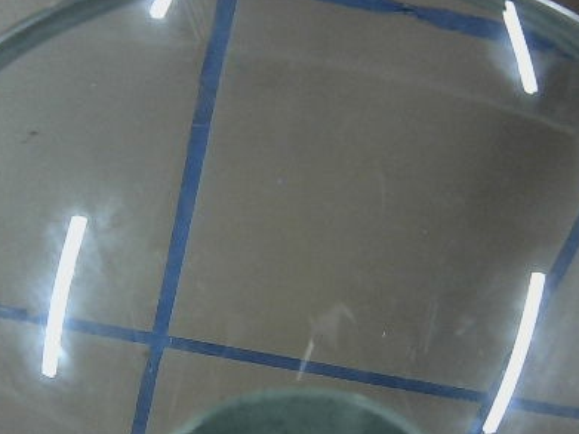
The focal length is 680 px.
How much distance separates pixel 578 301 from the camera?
418 millimetres

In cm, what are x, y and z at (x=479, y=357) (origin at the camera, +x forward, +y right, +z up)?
(44.3, 12.1, -9.0)

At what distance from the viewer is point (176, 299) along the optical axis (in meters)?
0.435

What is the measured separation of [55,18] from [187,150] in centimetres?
23.2

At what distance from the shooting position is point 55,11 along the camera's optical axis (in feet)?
0.526

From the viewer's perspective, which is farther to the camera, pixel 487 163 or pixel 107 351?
pixel 107 351

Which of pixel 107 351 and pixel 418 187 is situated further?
pixel 107 351

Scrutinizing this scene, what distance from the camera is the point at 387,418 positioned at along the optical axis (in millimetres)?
151

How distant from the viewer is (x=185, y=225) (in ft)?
1.352

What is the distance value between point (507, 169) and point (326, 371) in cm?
17.5

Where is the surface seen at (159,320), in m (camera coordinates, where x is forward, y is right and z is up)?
(0.439, -0.085, -0.067)

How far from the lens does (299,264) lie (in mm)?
425

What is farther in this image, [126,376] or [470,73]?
[126,376]

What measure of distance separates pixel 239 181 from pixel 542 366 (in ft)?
0.725

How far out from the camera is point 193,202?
0.406 m

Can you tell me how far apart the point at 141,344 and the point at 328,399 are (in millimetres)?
314

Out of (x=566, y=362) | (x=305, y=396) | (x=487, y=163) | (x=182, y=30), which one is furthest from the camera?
(x=566, y=362)

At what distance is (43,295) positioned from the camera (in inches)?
16.14

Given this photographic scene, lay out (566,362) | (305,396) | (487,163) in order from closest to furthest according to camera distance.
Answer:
(305,396)
(487,163)
(566,362)

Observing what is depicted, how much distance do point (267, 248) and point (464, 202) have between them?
12.0 cm

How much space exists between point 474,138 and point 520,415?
0.180 metres

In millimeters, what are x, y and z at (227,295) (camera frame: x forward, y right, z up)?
(434, -40, -50)

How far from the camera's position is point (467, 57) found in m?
0.375
